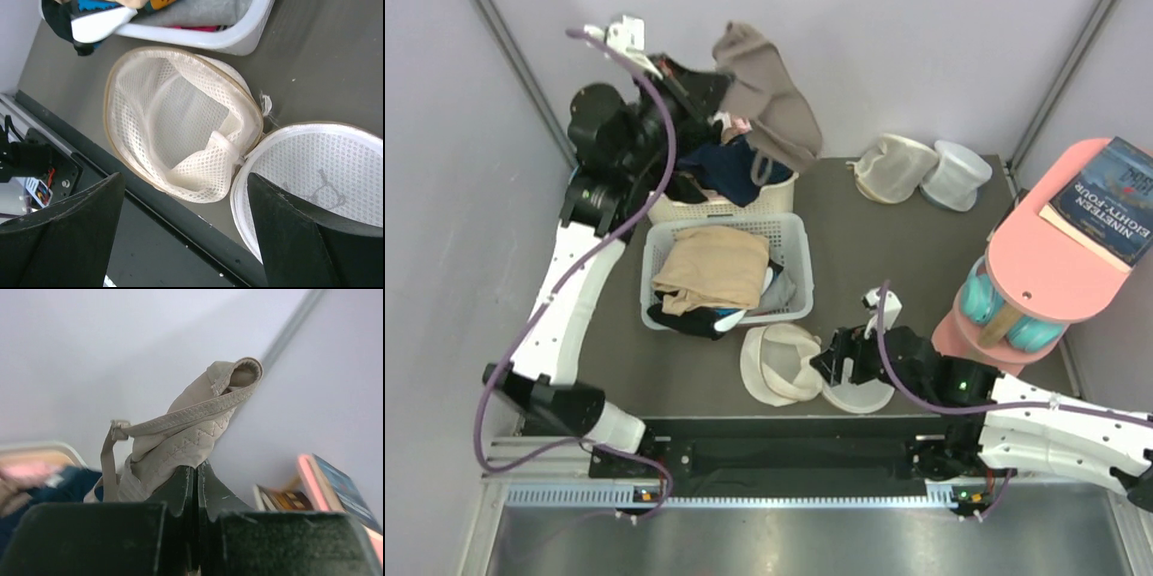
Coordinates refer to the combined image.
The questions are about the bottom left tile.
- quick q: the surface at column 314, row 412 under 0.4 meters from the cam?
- No
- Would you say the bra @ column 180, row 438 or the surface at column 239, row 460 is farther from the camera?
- Depth comparison of the bra @ column 180, row 438 and the surface at column 239, row 460: the farther is the surface at column 239, row 460.
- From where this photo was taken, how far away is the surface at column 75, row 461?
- Looking through the camera, the surface at column 75, row 461 is about 0.521 meters away.
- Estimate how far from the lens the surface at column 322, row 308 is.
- Looking through the camera, the surface at column 322, row 308 is about 0.689 meters away.
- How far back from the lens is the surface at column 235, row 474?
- From the viewpoint of this photo, the surface at column 235, row 474 is 0.979 meters away.
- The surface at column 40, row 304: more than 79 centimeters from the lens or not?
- No
